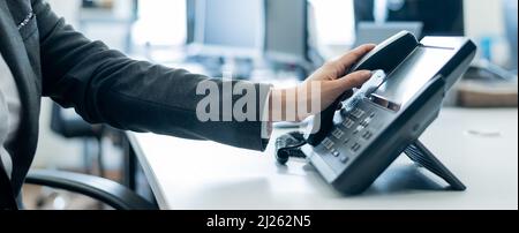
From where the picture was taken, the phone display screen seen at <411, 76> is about 1.14 m away.
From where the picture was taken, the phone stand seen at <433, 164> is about 1.16 m away.
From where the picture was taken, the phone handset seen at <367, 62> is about 1.21 m away.
